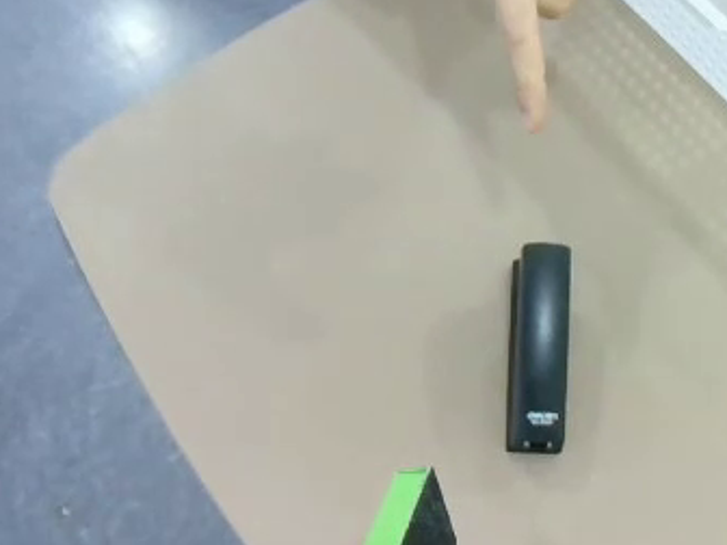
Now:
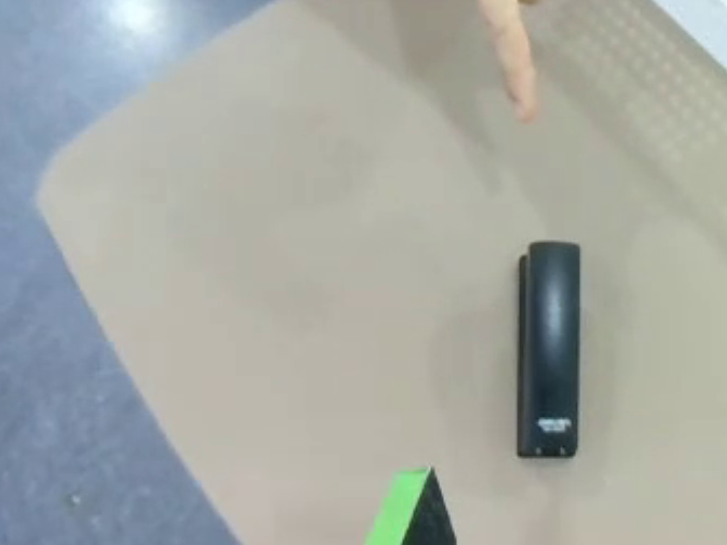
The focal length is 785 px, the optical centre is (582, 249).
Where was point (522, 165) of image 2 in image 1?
[517, 176]
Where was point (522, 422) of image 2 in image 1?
[511, 417]
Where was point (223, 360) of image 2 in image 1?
[224, 354]
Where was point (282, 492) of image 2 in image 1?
[277, 482]
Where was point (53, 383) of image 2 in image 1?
[45, 394]
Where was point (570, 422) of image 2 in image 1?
[557, 417]
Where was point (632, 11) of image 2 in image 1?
[626, 33]
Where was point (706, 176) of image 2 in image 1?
[694, 190]
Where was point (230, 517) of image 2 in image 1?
[225, 507]
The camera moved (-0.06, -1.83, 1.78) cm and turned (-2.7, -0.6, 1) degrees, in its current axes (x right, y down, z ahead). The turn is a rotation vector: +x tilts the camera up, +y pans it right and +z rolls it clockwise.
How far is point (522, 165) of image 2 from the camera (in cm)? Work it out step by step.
Same point in image 1: (517, 176)
Lens distortion: small
Corrected for the turn = (517, 176) rotated by (2.7, 0.6, -1) degrees = (523, 140)
Disparity in y = 140 - 165 = -25 px
Pixels from centre = 140 - 249 = -109 px
Depth = (focal length * move down - pixels from centre * move ahead) / disparity = (785 * (-1.83) - (-109) * 1.78) / (-25) = (-1436.55 - (-194.02)) / (-25) = -1242.53 / (-25) = 49.7 cm
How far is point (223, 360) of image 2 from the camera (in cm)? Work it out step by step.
Same point in image 1: (224, 354)
Lens distortion: too large to triangulate
Depth ≈ 42.2 cm
